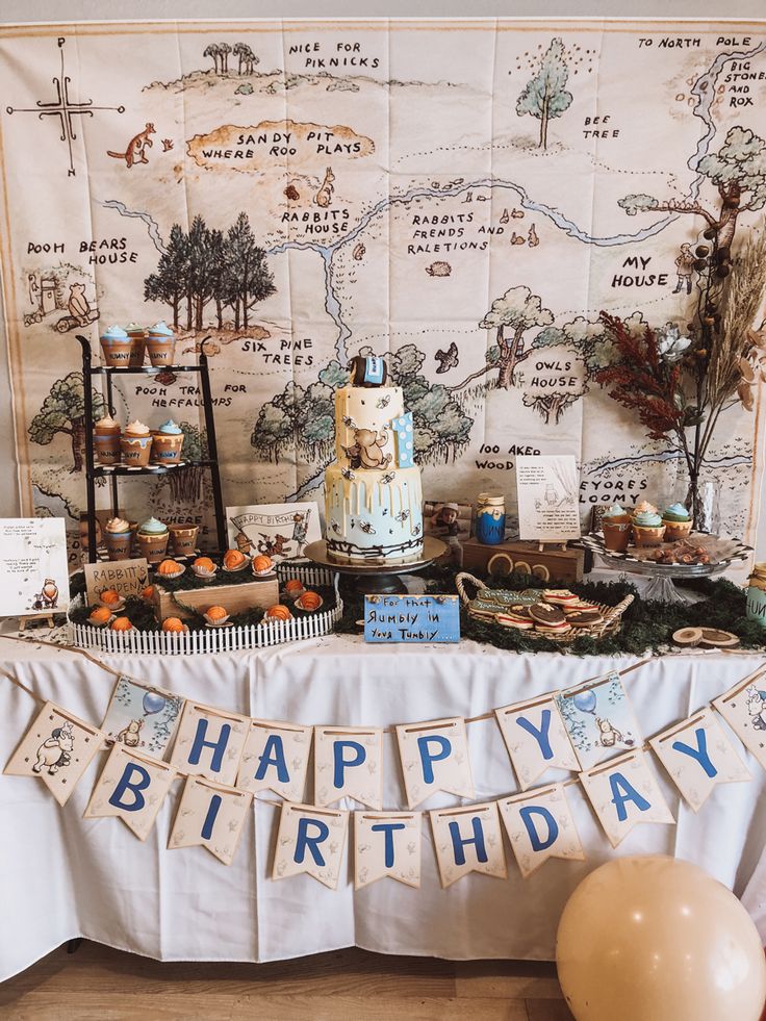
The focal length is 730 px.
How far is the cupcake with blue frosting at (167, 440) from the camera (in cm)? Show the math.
Opposite edges: (168, 420), (168, 466)
Physical span ≈ 11.8 cm
Apparent span = 466 − 420 = 46 px
Depth = focal length × physical span ÷ apparent span = 730 × 11.8 ÷ 46 = 187.3 cm
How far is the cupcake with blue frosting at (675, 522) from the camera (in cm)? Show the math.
Opposite edges: (677, 503), (677, 541)
Physical span ≈ 9.3 cm
Apparent span = 541 − 503 = 38 px
Depth = focal length × physical span ÷ apparent span = 730 × 9.3 ÷ 38 = 178.7 cm
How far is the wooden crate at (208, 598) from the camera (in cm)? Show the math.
Opposite edges: (156, 606), (279, 595)
Physical span ≈ 28.3 cm
Apparent span = √((279 − 156)² + (606 − 595)²) = 123 px
Depth = focal length × physical span ÷ apparent span = 730 × 28.3 ÷ 123 = 168.0 cm
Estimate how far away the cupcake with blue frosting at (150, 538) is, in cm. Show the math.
Opposite edges: (152, 518), (152, 564)
Physical span ≈ 12.0 cm
Apparent span = 564 − 518 = 46 px
Depth = focal length × physical span ÷ apparent span = 730 × 12.0 ÷ 46 = 190.4 cm
